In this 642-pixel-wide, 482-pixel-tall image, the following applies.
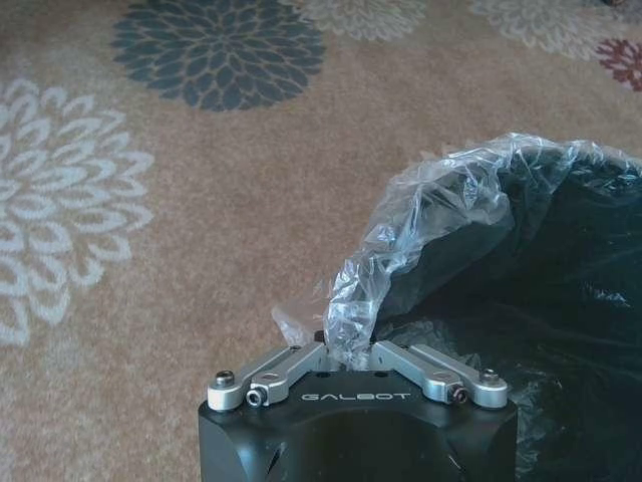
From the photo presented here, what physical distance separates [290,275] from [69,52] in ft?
1.736

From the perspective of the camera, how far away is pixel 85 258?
1.555 ft

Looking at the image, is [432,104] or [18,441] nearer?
[18,441]

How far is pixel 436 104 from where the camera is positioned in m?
0.716

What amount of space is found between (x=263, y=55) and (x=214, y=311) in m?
0.487

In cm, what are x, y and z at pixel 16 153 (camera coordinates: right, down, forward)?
(-41.4, -12.6, 53.1)

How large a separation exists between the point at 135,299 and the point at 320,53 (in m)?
0.551

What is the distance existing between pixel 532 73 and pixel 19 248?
0.941 metres

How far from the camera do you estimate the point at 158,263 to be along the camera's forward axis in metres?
0.485

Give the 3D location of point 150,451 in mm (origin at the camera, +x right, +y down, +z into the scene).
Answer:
(-169, 203, 387)

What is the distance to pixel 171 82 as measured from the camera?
64.2 cm

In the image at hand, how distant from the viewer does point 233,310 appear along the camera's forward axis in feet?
1.546

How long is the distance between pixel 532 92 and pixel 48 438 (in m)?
0.932

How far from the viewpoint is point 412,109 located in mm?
700

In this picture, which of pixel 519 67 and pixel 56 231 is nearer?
pixel 56 231

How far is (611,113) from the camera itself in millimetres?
788

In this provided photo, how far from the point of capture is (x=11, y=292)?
1.444ft

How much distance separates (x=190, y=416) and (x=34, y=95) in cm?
52.6

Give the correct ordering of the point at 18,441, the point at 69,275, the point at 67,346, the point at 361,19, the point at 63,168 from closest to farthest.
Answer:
the point at 18,441 < the point at 67,346 < the point at 69,275 < the point at 63,168 < the point at 361,19

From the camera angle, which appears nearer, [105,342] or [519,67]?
[105,342]

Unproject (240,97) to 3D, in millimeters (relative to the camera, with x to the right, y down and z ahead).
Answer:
(-135, -243, 648)

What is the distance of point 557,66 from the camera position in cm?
84.3

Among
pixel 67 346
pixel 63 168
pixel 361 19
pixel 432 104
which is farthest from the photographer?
pixel 361 19
